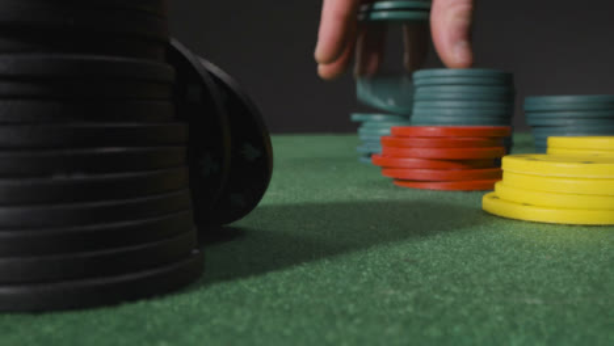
Estimate depth: the red poker chip at (432, 163). No need to be exact.
=> about 286 millimeters
Nearer to camera: the short stack of chip at (444, 157), or the teal poker chip at (462, 74)?
=> the short stack of chip
If I drew a straight line from the red poker chip at (432, 163) to the surface at (462, 36), how long would it be? No need to be exact.
=> about 68 millimeters
camera to the poker chip at (242, 152) distance pls
No need to be exact.
=> about 204 millimeters
Camera-to-black poker chip at (202, 131) range? No need to be exact.
=> about 198 millimeters
Check whether the distance from the camera to the surface at (462, 36) is below 700 millimeters. (yes/no)
=> yes
